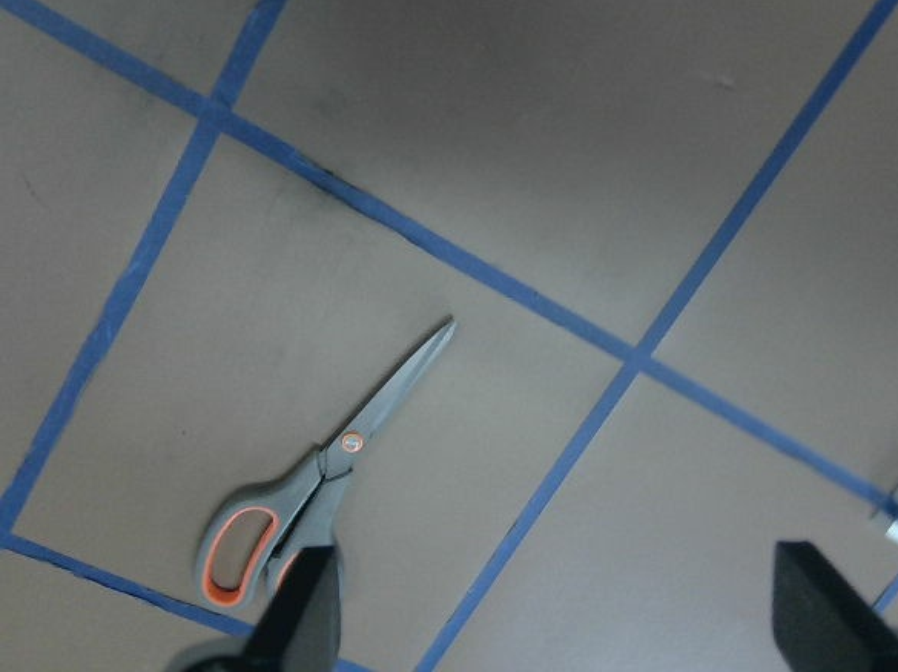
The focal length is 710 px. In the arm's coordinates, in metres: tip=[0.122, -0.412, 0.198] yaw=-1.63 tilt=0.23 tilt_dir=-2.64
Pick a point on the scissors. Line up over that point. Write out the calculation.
Scissors: at (298, 504)
Going straight down, the gripper lands at: (469, 301)
Error right in the picture ≈ -0.090 m
Error up in the picture ≈ -0.101 m
Picture right, in the arm's axes = (cos(yaw), sin(yaw)) = (cos(-1.63), sin(-1.63)) = (-0.059, -0.998)
Picture up, in the arm's axes = (-sin(yaw), cos(yaw)) = (0.998, -0.059)
Move = error right × picture right + error up × picture up = -0.090 × (-0.059, -0.998) + (-0.101) × (0.998, -0.059) = (-0.095, 0.096) m
New position = tip + move = (0.122, -0.412) + (-0.095, 0.096) = (0.027, -0.316) m
Distance to move = √((-0.095)² + 0.096²) = 0.135 m
Lined up before the move (within 0.02 m)? 0.135 ≥ 0.02, so no
